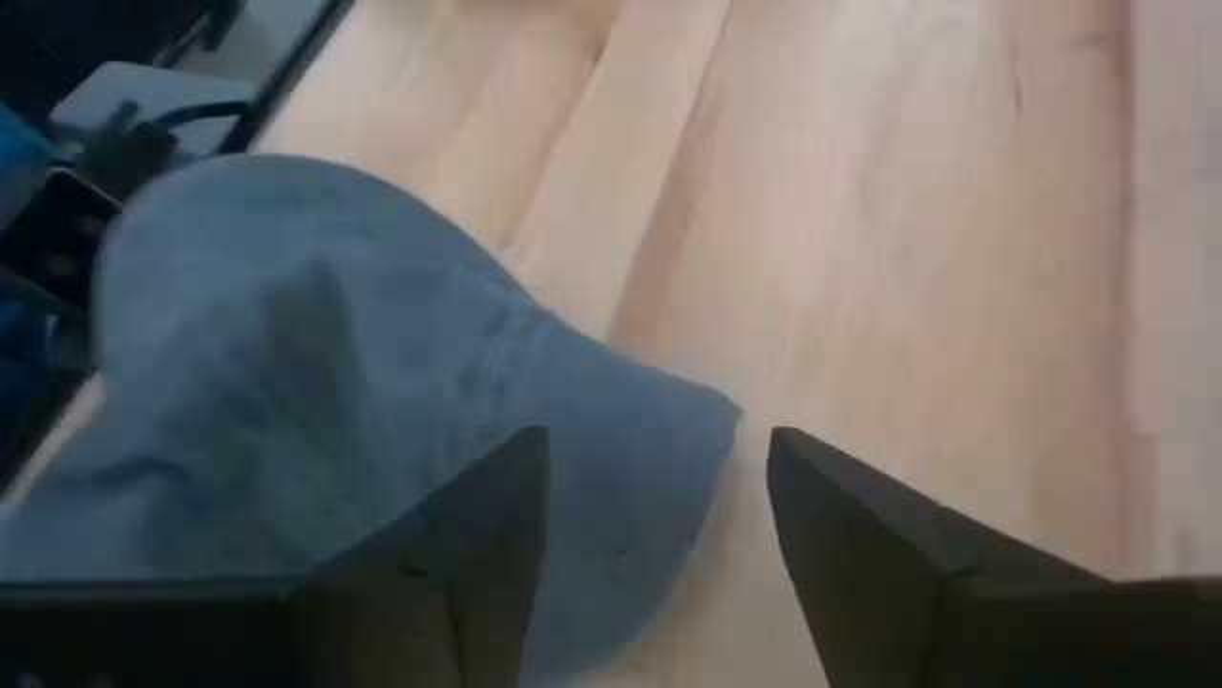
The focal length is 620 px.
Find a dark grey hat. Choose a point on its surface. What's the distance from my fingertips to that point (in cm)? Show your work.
Where the fingertips would meet: pixel (665, 453), depth ≈ 10.9 cm
Dark grey hat: pixel (333, 352), depth ≈ 15.8 cm
Forward = object depth − fingertip depth = 15.8 − 10.9 = 4.9 cm
Right of the fingertips ≈ -8.0 cm
Down from the fingertips ≈ -1.7 cm
Straight-line distance = √(forward² + right² + down²) = √(4.9² + (-8.0)² + (-1.7)²) = 9.5 cm
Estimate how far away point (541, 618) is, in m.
0.140
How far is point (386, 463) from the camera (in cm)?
15.6
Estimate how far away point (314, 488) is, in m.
0.161
